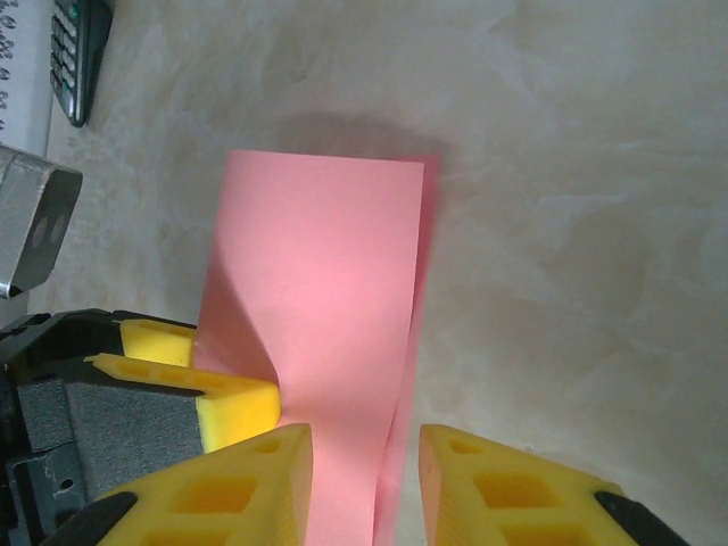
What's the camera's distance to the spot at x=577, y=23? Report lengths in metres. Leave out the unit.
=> 0.114
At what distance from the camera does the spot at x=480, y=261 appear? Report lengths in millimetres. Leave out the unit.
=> 130
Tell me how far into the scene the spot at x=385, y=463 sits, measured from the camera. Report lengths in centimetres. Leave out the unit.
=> 15.0
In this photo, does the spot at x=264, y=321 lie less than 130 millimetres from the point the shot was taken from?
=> Nope.
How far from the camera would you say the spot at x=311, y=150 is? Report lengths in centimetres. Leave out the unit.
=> 18.6
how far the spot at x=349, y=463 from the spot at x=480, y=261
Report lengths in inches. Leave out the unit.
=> 3.3
